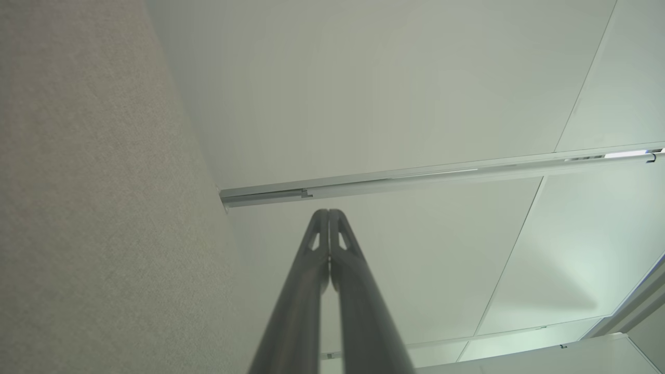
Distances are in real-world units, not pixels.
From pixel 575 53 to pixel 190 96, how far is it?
36.70 inches

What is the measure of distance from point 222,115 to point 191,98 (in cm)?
7.0

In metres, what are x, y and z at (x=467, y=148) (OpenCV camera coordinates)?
(0.391, -0.149, 0.728)

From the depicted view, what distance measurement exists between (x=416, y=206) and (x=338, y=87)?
0.447 metres

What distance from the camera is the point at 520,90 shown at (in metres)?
0.643

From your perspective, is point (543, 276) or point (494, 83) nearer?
point (494, 83)

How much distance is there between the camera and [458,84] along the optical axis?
62.0cm

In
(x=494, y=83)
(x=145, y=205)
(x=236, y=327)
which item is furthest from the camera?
(x=494, y=83)

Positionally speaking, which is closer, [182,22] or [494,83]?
[182,22]

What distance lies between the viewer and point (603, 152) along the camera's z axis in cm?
78.4

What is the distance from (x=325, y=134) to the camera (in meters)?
0.656

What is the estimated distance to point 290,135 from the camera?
0.646m

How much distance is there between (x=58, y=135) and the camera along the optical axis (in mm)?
150

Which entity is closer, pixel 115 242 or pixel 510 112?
pixel 115 242

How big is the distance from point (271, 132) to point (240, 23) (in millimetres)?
232

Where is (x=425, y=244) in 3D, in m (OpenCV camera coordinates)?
(0.341, 0.162, 0.927)

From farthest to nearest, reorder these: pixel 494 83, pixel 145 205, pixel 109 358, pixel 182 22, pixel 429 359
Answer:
pixel 429 359 > pixel 494 83 > pixel 182 22 > pixel 145 205 > pixel 109 358

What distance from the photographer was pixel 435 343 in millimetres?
1360

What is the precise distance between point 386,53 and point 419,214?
0.496 meters

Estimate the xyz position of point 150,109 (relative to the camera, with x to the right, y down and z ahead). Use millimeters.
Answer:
(-181, -91, 251)

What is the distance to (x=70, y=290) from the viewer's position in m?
0.146

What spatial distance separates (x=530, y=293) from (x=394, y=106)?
1186 mm

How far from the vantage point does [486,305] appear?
3.949 feet
